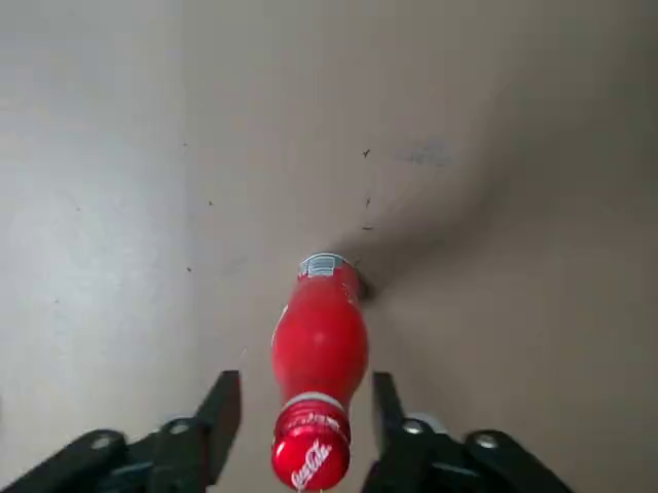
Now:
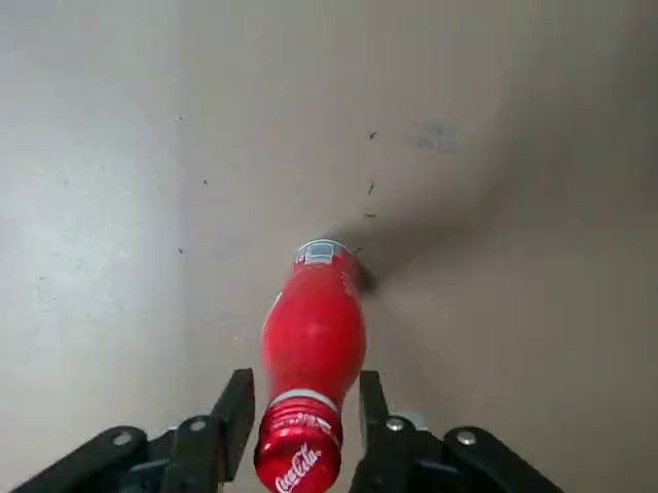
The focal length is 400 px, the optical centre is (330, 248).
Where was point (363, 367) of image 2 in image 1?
[369, 370]
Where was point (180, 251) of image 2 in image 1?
[188, 269]
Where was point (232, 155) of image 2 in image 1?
[234, 175]
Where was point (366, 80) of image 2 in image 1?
[360, 101]
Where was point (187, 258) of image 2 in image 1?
[193, 274]
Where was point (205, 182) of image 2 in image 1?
[209, 203]
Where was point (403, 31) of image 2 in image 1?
[393, 54]
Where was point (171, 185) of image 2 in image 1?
[176, 205]
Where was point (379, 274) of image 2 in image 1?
[379, 284]
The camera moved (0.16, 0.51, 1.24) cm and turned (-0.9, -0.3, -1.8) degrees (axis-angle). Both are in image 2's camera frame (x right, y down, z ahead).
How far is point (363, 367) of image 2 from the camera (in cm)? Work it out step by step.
Same point in image 1: (369, 370)
Lens distortion: small
Without the rotation = (369, 370) rotated by (0.9, 0.3, 1.8) degrees = (367, 364)
Shift in x = 367 - 363 = 4 px, too small to triangulate
Depth: about 32.0 cm
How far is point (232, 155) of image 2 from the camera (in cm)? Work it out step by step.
Same point in image 1: (234, 175)
Lens distortion: small
Without the rotation = (234, 175) rotated by (0.9, 0.3, 1.8) degrees = (238, 166)
Shift in y = 166 - 155 = 11 px
Pixels from centre = 166 - 248 = -82 px
Depth = (focal length * move down - pixels from centre * move ahead) / shift = (400 * 0.51 - (-82) * 1.24) / 11 = (204 - (-101.68)) / 11 = 305.68 / 11 = 27.8 cm
